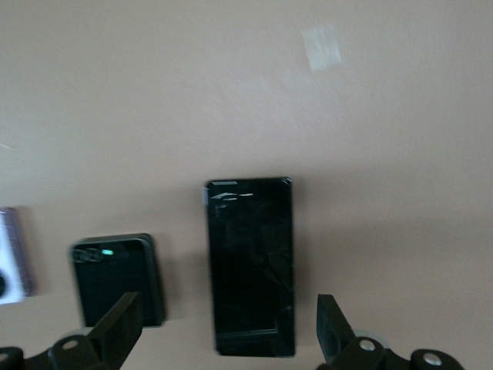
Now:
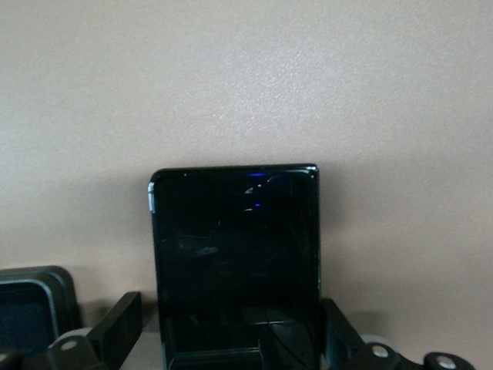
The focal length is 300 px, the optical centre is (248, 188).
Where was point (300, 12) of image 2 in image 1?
[274, 100]
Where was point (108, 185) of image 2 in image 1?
[174, 190]
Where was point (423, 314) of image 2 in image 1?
[345, 259]
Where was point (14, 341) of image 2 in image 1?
[127, 271]
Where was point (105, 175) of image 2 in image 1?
[172, 185]
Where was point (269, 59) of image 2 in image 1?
[258, 124]
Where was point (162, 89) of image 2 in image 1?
[203, 140]
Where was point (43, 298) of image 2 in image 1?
[142, 249]
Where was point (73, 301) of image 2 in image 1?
[154, 253]
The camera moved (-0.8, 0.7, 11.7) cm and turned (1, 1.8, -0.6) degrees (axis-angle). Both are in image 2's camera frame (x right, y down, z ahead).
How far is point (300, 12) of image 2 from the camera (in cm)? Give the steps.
Match in image 1: (274, 100)
Lens distortion: small
Corrected for the turn = (274, 100) rotated by (-1, -1.8, 0.6) degrees = (265, 106)
Parallax in y = 106 - 12 = 94 px
Pixels from centre = 106 - 188 = -82 px
Depth = (focal length * move down - pixels from centre * move ahead) / parallax = (300 * 0.7 - (-82) * 11.7) / 94 = (210 - (-959.4)) / 94 = 1169.4 / 94 = 12.4 cm
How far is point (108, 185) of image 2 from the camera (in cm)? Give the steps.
Match in image 1: (174, 190)
Lens distortion: small
Corrected for the turn = (174, 190) rotated by (-1, -1.8, 0.6) degrees = (164, 194)
Parallax in x = 164 - 108 = 56 px
Pixels from centre = 164 - 248 = -84 px
Depth = (focal length * move right - pixels from centre * move ahead) / parallax = (300 * (-0.8) - (-84) * 11.7) / 56 = (-240 - (-982.8)) / 56 = 742.8 / 56 = 13.3 cm
